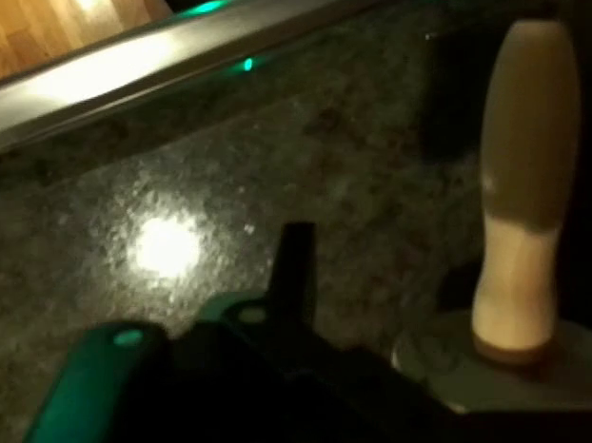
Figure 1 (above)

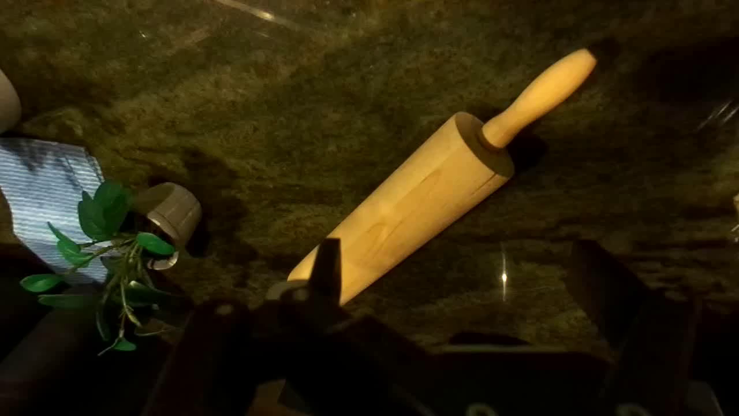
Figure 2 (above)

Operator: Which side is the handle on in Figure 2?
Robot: Right
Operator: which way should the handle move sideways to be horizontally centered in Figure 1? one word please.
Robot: Left
